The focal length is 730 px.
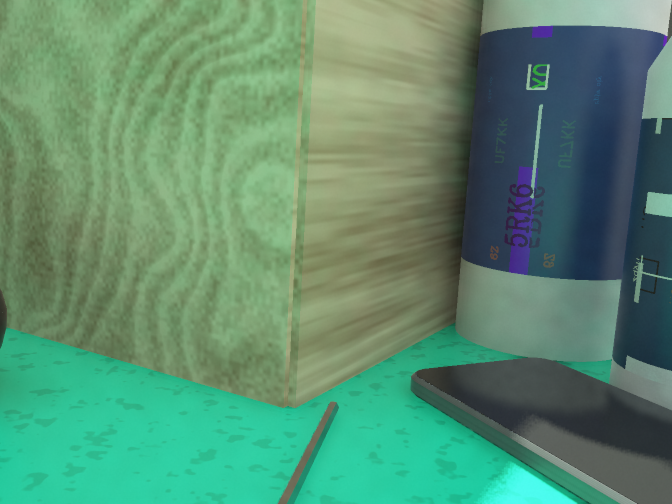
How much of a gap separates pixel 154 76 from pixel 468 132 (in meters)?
0.181

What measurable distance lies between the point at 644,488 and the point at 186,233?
0.181 m

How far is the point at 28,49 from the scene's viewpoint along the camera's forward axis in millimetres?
322

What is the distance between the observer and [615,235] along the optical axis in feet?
1.149

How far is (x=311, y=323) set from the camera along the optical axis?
276mm

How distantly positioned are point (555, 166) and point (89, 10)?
0.217 meters

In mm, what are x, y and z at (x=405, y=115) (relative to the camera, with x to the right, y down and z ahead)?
(31, -60, 324)

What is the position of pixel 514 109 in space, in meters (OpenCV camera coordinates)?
(0.084, -0.067, 0.349)

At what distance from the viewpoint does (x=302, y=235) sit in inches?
10.37

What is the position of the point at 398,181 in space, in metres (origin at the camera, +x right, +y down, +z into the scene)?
(0.028, -0.031, 0.327)

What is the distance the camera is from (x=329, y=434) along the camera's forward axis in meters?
0.254

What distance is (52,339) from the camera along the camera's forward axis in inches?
13.22

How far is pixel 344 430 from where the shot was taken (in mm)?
258

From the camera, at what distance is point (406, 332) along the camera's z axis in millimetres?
358

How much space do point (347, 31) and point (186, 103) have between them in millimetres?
67

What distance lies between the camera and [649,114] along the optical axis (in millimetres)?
290
